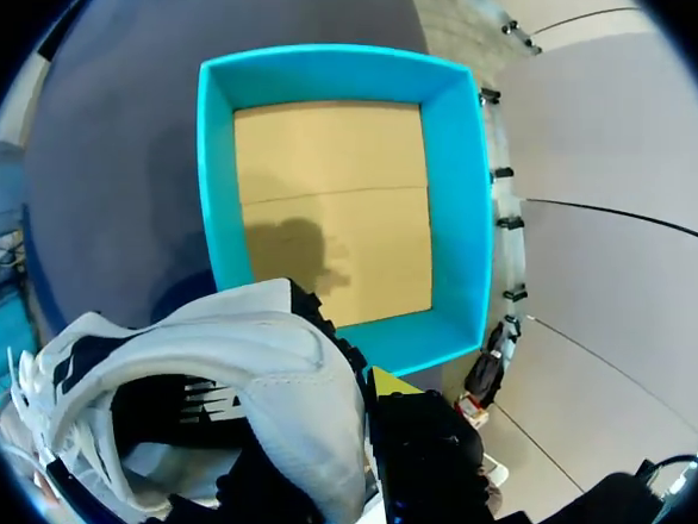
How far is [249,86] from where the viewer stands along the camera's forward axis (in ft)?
0.749

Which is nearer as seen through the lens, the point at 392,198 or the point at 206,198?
the point at 206,198

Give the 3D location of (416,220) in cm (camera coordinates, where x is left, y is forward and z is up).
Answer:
(-10.5, 38.2, 6.5)

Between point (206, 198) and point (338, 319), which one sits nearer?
point (206, 198)

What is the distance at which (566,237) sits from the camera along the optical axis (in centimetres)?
93.8

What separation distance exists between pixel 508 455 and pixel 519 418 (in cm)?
35.2

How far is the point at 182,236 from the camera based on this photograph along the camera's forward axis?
1.028 ft

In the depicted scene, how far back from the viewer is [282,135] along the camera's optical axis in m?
0.313

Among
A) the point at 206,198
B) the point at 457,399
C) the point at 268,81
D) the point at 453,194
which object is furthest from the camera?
the point at 457,399

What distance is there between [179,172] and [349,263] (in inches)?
11.75

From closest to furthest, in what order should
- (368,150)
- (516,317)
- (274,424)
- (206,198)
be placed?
1. (274,424)
2. (206,198)
3. (368,150)
4. (516,317)

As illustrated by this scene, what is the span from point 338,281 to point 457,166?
238 mm

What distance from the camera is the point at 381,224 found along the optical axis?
37.3cm

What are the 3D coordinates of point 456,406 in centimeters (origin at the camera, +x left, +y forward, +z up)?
(-86.1, 162.7, -114.5)

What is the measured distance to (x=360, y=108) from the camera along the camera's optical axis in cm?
32.5

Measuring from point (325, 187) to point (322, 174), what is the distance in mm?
20

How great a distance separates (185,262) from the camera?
0.322 metres

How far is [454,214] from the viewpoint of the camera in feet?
1.050

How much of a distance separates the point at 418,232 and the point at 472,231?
0.108 meters

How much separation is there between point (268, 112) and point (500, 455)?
2405mm

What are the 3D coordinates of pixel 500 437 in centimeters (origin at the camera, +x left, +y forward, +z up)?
(-123.6, 138.2, -140.7)

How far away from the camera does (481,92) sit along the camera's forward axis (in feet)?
3.509
